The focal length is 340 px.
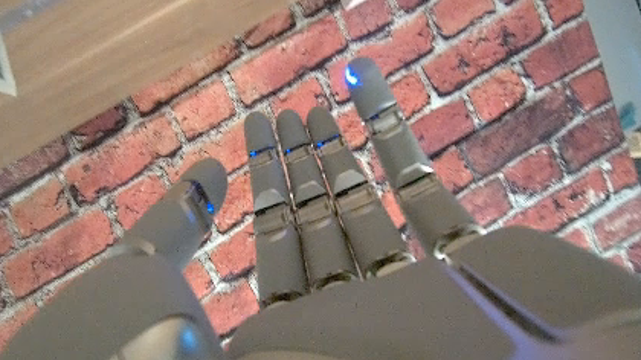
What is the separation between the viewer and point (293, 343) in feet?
0.21

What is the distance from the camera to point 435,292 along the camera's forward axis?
0.224 feet

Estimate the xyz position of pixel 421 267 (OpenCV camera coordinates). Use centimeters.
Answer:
(2.0, 1.7, 7.4)

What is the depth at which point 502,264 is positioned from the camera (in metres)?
0.07

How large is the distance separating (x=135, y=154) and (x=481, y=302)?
486 mm

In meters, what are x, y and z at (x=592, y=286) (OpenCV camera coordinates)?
(0.045, 0.017, 0.064)

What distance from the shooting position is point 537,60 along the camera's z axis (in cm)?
62.4

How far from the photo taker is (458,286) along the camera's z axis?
69mm

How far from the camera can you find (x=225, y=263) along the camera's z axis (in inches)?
20.31

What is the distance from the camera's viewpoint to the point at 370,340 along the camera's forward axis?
0.06 m

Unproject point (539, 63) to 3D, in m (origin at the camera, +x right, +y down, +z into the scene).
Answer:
(0.351, -0.174, 0.625)

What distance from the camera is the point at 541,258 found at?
0.07 metres

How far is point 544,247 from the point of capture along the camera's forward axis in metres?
0.07

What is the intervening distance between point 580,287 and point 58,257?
58.1 cm
